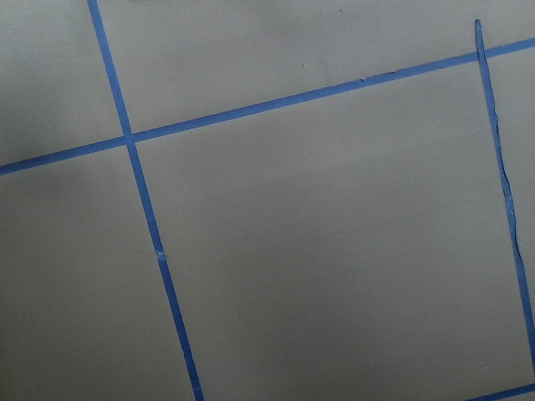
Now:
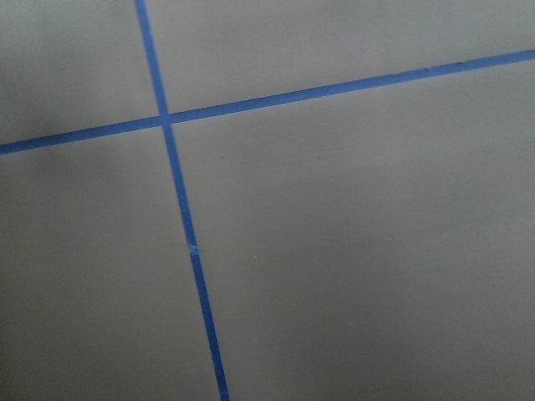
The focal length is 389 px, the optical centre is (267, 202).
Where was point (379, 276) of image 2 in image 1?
[334, 272]
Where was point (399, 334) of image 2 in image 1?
[356, 325]
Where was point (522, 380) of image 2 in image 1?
[478, 364]
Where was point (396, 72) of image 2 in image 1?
[334, 84]
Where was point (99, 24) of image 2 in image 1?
[67, 58]
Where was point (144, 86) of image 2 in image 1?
[109, 110]
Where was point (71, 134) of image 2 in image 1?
[46, 157]
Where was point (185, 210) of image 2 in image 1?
[151, 219]
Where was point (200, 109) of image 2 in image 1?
[160, 128]
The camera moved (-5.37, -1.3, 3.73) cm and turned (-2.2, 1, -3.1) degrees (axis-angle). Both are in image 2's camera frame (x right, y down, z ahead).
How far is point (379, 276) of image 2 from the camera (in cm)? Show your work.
In image 1: (334, 272)
Lens distortion: small
Without the rotation = (334, 272) rotated by (2.2, -1, 3.1) degrees = (323, 260)
Parallax in x = 323 - 379 = -56 px
Pixels from centre = 323 - 267 = 56 px
Depth = (focal length · move right - pixels from centre · move ahead) / parallax = (389 · (-5.37) - 56 · 3.73) / (-56) = (-2088.93 - 208.88) / (-56) = -2297.81 / (-56) = 41.0 cm
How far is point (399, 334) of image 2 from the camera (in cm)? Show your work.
In image 1: (356, 325)
Lens distortion: small
Without the rotation = (356, 325) rotated by (2.2, -1, 3.1) degrees = (342, 313)
Parallax in x = 342 - 399 = -57 px
Pixels from centre = 342 - 267 = 75 px
Depth = (focal length · move right - pixels from centre · move ahead) / parallax = (389 · (-5.37) - 75 · 3.73) / (-57) = (-2088.93 - 279.75) / (-57) = -2368.68 / (-57) = 41.6 cm
